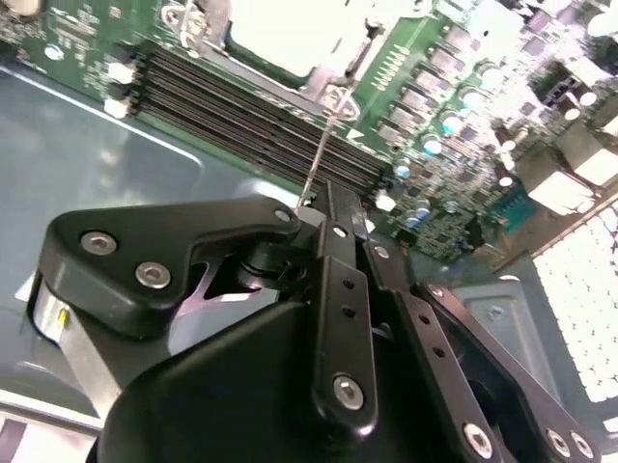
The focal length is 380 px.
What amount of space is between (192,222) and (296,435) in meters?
0.053

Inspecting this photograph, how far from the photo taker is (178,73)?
191 millimetres

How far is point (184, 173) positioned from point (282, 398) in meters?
0.169

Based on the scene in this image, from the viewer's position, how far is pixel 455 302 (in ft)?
0.392

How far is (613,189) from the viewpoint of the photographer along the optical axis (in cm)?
17.1

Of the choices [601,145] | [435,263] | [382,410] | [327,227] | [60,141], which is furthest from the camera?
[435,263]

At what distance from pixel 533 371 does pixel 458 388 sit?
0.115 metres

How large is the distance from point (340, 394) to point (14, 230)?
170 millimetres

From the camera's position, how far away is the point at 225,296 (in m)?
0.106

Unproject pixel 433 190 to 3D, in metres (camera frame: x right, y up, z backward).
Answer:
(0.073, 0.022, -0.223)

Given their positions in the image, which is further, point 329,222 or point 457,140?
point 457,140

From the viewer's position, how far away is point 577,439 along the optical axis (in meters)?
0.083

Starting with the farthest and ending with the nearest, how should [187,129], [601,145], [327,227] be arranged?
[187,129], [601,145], [327,227]

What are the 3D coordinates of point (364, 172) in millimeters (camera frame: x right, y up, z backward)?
(32, 32, -216)

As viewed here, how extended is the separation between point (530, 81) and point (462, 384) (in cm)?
15.6

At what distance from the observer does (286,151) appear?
215 mm

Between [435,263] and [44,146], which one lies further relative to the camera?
[435,263]

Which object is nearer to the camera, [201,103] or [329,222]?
[329,222]

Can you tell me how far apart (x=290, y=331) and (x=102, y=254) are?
3.9 centimetres

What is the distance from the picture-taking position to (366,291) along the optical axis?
9.4 centimetres

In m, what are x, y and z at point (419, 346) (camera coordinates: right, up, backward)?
(0.024, -0.026, -0.083)

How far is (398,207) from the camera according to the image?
0.234 metres

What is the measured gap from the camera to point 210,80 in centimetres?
19.2
